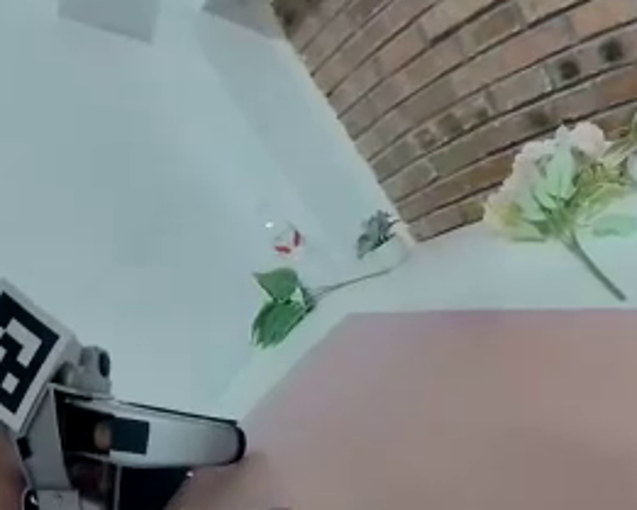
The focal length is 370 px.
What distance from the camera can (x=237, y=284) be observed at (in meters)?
0.840

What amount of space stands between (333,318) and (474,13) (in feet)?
1.879

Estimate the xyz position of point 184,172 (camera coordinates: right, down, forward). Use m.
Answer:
(-0.288, -0.176, 0.873)

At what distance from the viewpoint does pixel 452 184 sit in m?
0.790

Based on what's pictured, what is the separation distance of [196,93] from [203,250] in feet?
1.105

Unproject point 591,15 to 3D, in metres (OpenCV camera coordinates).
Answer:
(0.364, -0.408, 0.448)

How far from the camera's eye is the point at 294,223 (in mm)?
808

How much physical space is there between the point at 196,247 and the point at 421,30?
59.7 cm

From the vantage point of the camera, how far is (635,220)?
25.2 cm

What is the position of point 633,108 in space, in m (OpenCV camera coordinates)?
(0.465, -0.277, 0.454)

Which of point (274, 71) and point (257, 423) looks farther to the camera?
point (274, 71)

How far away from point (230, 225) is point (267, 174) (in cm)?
13.1

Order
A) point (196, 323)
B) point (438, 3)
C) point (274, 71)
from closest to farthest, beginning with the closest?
point (438, 3), point (196, 323), point (274, 71)

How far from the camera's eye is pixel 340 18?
0.789 m

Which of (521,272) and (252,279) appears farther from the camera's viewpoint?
(252,279)

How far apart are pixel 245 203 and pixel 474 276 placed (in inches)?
24.05

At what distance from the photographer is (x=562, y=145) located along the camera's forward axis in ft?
1.148

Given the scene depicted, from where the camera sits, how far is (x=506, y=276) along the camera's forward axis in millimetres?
331

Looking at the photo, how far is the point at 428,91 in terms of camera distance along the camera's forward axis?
0.727 m

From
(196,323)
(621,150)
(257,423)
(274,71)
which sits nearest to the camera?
(257,423)

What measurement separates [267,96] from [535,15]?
564 mm

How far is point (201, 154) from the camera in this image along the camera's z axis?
35.17 inches

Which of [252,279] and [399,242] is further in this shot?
[252,279]
